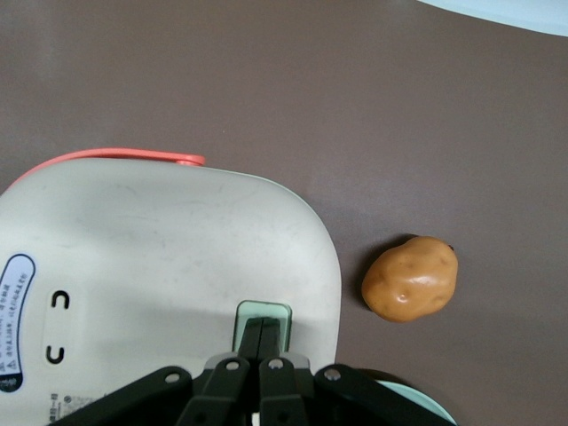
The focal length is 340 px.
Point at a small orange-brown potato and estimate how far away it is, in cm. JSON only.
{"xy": [410, 279], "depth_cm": 29.1}
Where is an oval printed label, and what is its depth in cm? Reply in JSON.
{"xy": [12, 321], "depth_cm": 15.4}
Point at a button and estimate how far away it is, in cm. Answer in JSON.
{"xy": [264, 313], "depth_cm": 15.6}
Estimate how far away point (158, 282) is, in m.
0.15
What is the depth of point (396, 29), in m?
0.34
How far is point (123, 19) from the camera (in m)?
0.34
